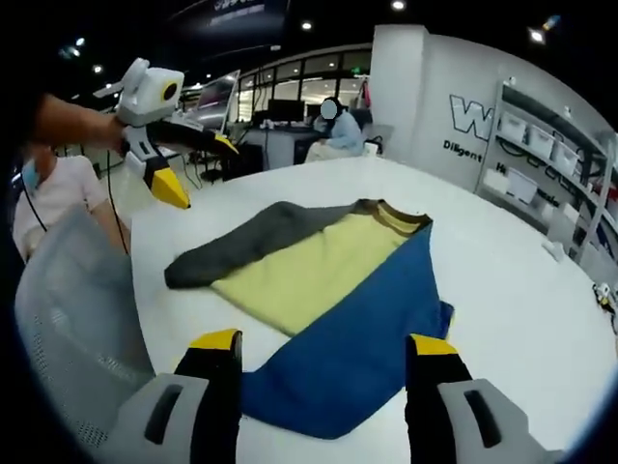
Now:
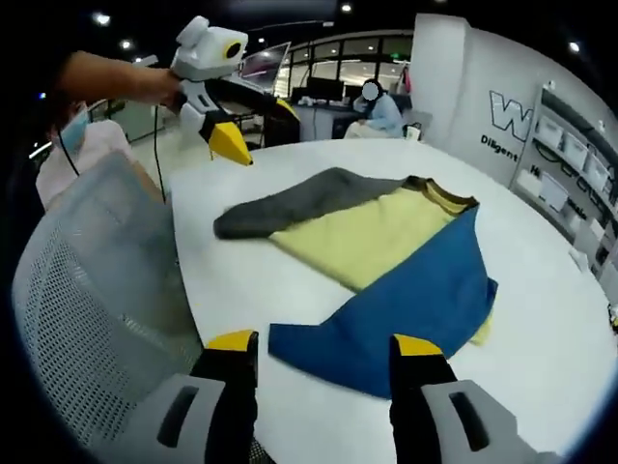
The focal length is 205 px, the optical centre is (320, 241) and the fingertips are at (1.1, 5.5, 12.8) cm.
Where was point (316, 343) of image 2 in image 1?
[254, 388]
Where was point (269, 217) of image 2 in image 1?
[211, 264]
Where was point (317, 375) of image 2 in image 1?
[260, 419]
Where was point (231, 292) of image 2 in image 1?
[180, 340]
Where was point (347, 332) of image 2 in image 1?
[283, 378]
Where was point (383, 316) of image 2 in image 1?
[320, 359]
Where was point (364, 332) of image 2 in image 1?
[299, 376]
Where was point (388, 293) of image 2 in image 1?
[328, 334]
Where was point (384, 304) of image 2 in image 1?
[321, 346]
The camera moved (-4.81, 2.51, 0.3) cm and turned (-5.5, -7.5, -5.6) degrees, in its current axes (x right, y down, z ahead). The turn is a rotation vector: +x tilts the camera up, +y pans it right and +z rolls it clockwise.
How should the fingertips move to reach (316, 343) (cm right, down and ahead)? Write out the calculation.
In image 1: (254, 388)
Lens distortion: too large to triangulate
Depth ≈ 15.6 cm
Right of the camera ≈ -0.4 cm
Down from the camera ≈ 8.5 cm
Offset = (right, down, depth) - fingertips = (-0.4, 8.5, 15.6) - (1.1, 5.5, 12.8) = (-1.5, 3.0, 2.8) cm
Between the fingers? no
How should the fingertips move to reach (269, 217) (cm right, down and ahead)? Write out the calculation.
In image 1: (211, 264)
Lens distortion: too large to triangulate
Depth ≈ 26.7 cm
Right of the camera ≈ -6.8 cm
Down from the camera ≈ -3.3 cm
Offset = (right, down, depth) - fingertips = (-6.8, -3.3, 26.7) - (1.1, 5.5, 12.8) = (-7.9, -8.8, 13.9) cm
Between the fingers? no
